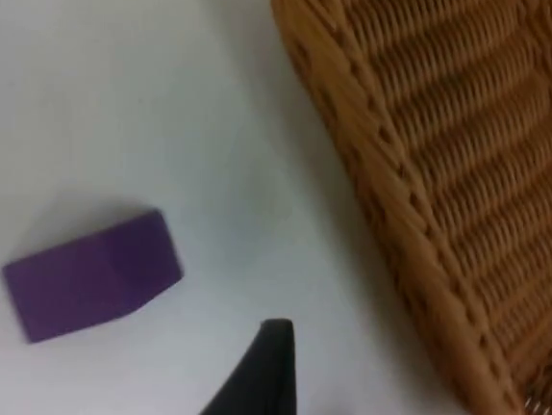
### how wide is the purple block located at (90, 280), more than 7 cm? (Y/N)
N

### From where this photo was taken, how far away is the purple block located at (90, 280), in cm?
The depth is 20.0 cm.

